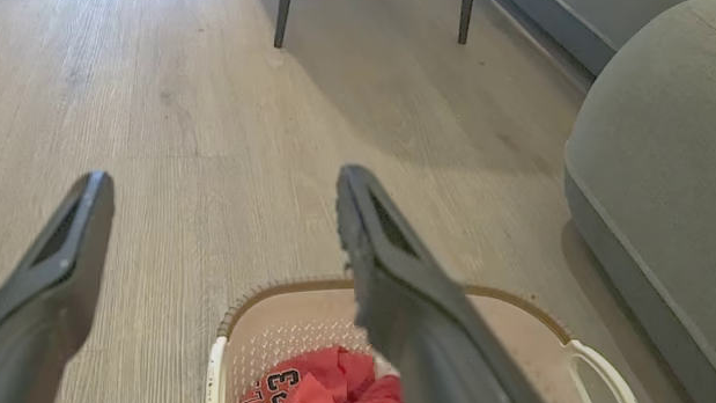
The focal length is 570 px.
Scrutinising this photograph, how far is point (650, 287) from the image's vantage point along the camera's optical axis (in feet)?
2.103

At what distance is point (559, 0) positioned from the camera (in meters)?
1.154

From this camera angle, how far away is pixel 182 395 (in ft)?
1.876

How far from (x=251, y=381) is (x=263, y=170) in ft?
1.149

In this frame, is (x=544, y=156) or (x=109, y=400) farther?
(x=544, y=156)

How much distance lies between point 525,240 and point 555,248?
0.038 m

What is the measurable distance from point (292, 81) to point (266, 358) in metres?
0.578

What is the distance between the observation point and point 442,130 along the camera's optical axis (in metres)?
0.967

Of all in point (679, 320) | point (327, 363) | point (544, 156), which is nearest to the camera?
point (327, 363)

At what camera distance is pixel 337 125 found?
930mm

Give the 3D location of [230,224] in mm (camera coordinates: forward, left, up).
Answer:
(742, 167, -30)

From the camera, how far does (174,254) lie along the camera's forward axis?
2.261 ft

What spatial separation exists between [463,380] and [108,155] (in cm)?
80.8

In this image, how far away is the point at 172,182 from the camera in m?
0.773

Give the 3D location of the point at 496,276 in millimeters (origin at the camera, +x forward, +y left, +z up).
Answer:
(761, -164, -87)

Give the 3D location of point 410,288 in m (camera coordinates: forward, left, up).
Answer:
(0.087, -0.007, -0.012)

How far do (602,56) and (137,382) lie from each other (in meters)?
0.928

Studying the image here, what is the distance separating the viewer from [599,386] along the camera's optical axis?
0.495 metres

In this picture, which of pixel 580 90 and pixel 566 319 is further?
pixel 580 90

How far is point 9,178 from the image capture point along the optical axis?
0.721 metres

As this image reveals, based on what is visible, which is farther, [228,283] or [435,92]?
[435,92]

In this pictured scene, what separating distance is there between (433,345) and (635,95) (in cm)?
64.0

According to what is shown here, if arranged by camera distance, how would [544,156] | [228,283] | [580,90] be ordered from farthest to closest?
1. [580,90]
2. [544,156]
3. [228,283]
